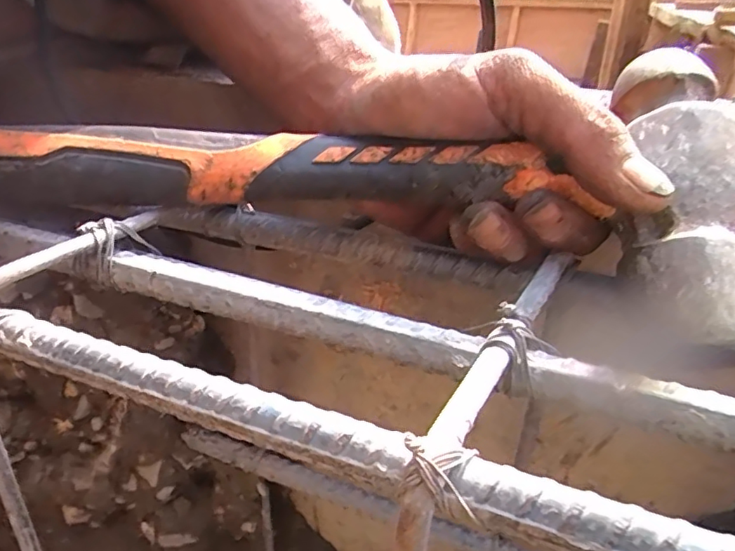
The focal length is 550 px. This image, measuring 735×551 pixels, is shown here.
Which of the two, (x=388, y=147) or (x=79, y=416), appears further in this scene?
(x=79, y=416)

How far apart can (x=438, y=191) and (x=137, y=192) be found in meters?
0.123

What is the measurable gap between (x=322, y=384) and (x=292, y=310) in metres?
0.193

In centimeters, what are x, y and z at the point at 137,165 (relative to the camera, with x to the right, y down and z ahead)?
(-9.3, -4.5, 21.4)

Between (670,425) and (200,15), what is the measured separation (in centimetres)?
25.0

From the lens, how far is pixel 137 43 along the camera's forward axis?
12.48 inches

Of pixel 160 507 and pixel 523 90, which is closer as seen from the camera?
pixel 523 90

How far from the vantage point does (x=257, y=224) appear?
260 mm

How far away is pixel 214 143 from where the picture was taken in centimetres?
22.0

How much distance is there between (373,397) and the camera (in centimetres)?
35.4

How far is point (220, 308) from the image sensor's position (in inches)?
7.49

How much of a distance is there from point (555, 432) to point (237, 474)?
7.79 inches

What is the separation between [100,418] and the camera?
344mm

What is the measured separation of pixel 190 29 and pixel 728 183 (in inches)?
9.43

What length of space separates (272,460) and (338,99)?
0.226 meters

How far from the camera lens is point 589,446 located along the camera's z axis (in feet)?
1.033

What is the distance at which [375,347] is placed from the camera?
174 millimetres

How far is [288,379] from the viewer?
37.3 centimetres

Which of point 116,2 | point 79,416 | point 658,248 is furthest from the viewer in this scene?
point 79,416

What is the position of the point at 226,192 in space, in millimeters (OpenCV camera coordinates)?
(-57, -33, 215)

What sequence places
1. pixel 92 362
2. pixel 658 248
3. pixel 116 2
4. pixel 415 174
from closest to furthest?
pixel 92 362 → pixel 658 248 → pixel 415 174 → pixel 116 2

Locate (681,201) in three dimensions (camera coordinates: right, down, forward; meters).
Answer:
(0.099, -0.024, 0.184)

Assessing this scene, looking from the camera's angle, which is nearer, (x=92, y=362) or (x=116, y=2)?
(x=92, y=362)
